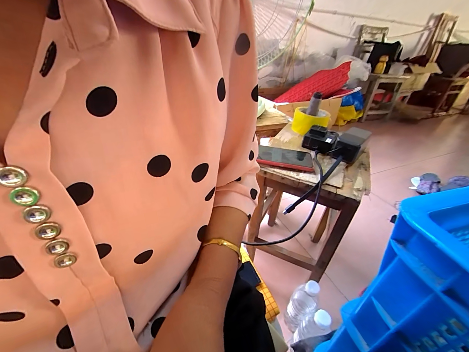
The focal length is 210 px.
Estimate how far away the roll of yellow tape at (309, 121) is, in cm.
64.5
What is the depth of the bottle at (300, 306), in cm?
55.0
